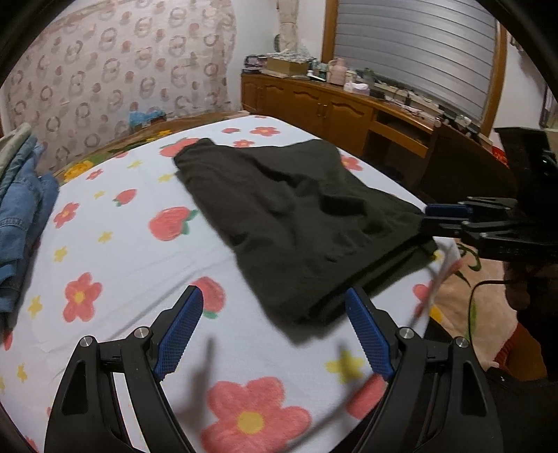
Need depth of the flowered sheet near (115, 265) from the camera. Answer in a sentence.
The flowered sheet near (115, 265) lies at roughly 159 millimetres from the camera.
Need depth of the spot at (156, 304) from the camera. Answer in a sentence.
The spot at (156, 304) lies at roughly 142 millimetres from the camera.
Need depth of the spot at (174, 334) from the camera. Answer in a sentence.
The spot at (174, 334) lies at roughly 75 millimetres from the camera.
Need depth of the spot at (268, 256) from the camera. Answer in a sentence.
The spot at (268, 256) lies at roughly 155 millimetres from the camera.
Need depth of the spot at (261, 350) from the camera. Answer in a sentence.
The spot at (261, 350) lies at roughly 127 millimetres from the camera.
